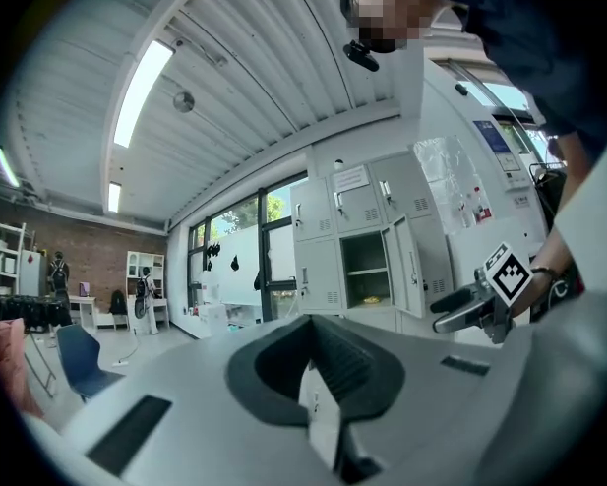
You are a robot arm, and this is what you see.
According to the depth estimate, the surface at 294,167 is 1.88 m from the camera.
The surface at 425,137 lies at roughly 1.03 m from the camera.
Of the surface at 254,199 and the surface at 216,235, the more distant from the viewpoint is the surface at 216,235.
